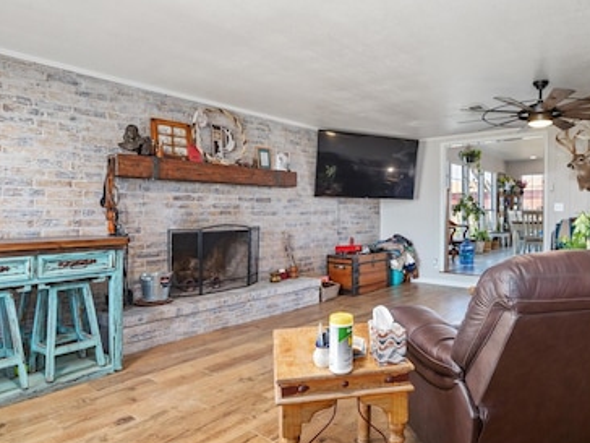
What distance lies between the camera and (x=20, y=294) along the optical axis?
347 cm

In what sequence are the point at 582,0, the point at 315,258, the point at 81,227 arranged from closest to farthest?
the point at 582,0 < the point at 81,227 < the point at 315,258

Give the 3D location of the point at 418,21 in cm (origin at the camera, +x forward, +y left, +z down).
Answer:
(242, -79, -125)

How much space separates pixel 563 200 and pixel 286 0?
4.55 m

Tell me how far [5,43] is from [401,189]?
4.86 m

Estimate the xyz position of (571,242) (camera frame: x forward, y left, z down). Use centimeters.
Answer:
(244, -187, 14)

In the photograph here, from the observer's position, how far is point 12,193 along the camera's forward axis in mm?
3536

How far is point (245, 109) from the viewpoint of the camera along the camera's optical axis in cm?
495

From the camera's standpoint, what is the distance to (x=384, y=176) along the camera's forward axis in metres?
6.18

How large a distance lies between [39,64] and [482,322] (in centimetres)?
379

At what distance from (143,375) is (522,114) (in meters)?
3.69

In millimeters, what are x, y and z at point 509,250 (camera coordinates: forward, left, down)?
(9586, -5560, 755)

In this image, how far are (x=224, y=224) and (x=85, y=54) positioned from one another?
2055 millimetres

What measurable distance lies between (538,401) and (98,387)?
9.03 feet

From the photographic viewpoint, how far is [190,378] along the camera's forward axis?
120 inches

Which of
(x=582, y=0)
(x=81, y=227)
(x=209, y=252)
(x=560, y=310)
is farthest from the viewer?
(x=209, y=252)

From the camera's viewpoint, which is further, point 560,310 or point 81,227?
point 81,227

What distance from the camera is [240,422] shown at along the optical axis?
240 cm

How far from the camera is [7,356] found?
10.2ft

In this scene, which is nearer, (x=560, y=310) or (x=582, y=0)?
(x=560, y=310)

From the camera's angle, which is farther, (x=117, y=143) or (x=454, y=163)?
(x=454, y=163)

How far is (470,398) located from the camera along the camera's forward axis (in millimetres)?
1409

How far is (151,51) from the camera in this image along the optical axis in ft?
10.7
